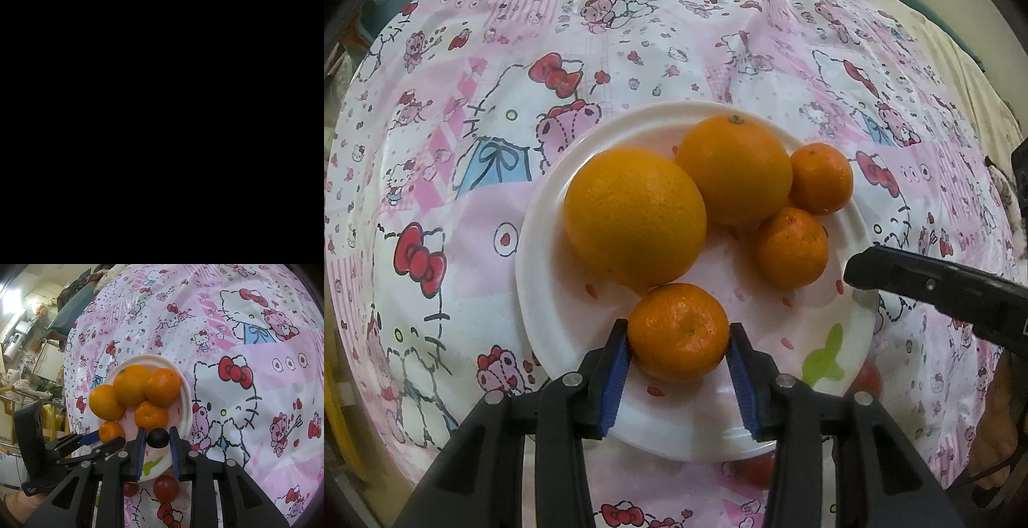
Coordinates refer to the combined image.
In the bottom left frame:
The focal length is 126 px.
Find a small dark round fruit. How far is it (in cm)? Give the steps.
Location: (158, 438)
Edge pixels: (157, 427), (157, 448)
Span in pixels = 448 − 427 = 21 px
Actual span ≈ 2.0 cm
Distance from the camera = focal length × actual span / span in pixels = 126 × 2.0 / 21 = 12.0 cm
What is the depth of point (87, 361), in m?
0.325
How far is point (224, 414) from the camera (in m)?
0.120
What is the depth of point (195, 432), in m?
0.140
